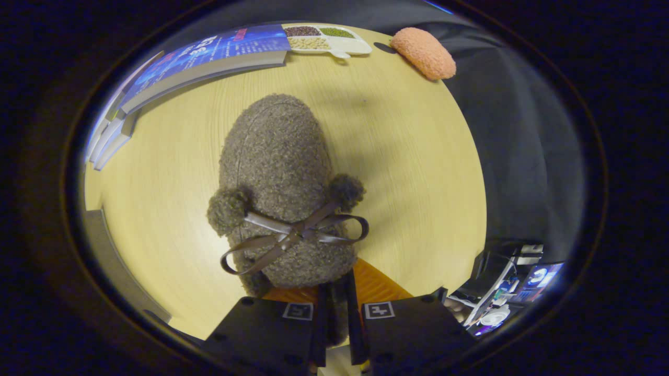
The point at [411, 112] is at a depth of 21.9 cm.
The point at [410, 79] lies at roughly 23.3 cm from the camera.
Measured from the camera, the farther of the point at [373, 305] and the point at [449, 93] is the point at [449, 93].
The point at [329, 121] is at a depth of 17.8 cm.
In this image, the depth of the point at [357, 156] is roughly 18.6 cm.
